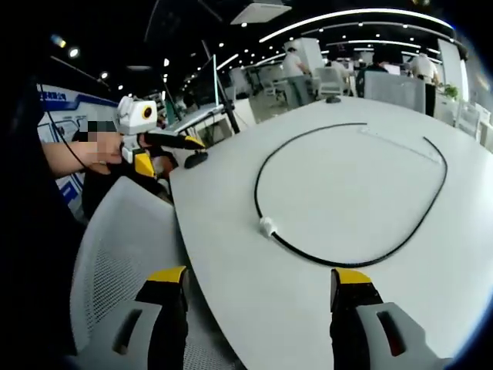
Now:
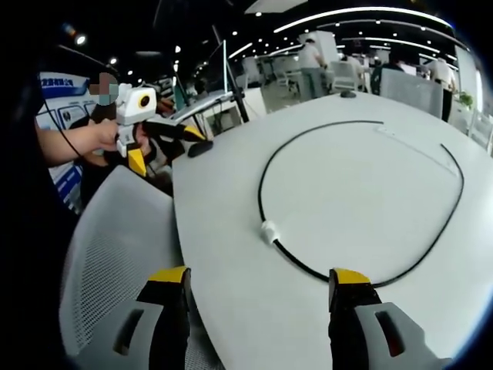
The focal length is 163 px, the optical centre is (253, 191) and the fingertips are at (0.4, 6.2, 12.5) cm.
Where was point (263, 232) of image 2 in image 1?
[261, 227]
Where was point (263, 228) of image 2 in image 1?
[261, 223]
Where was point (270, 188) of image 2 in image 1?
[265, 189]
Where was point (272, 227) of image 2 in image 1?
[269, 221]
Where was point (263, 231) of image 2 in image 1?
[261, 226]
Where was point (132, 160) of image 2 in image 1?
[139, 164]
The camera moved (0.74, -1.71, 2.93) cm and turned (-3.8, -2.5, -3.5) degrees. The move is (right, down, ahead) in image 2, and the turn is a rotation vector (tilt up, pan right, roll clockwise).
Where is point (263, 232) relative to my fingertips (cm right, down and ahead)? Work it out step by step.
Match in image 1: (261, 227)
Lens distortion: too large to triangulate
Depth ≈ 21.6 cm
Right of the camera ≈ 1.3 cm
Down from the camera ≈ 5.6 cm
From the fingertips = (right, down, depth) - fingertips = (1.3, 5.6, 21.6) - (0.4, 6.2, 12.5) = (0.9, -0.6, 9.1) cm
Between the fingers? no
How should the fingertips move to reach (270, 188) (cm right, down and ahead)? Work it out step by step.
Match in image 1: (265, 189)
Lens distortion: small
Without the rotation = (265, 189) rotated by (3.8, 2.5, 3.5) degrees = (273, 179)
Parallax in y = 179 - 188 = -9 px, too small to triangulate
Depth ≈ 29.9 cm
Right of the camera = (x - centre x) · depth / focal length = (270 - 253) · 29.9 / 163 = 3.1 cm
Down from the camera = (y - centre y) · depth / focal length = (188 - 191) · 29.9 / 163 = -0.6 cm
From the fingertips = (right, down, depth) - fingertips = (3.1, -0.6, 29.9) - (0.4, 6.2, 12.5) = (2.7, -6.8, 17.4) cm
Between the fingers? no
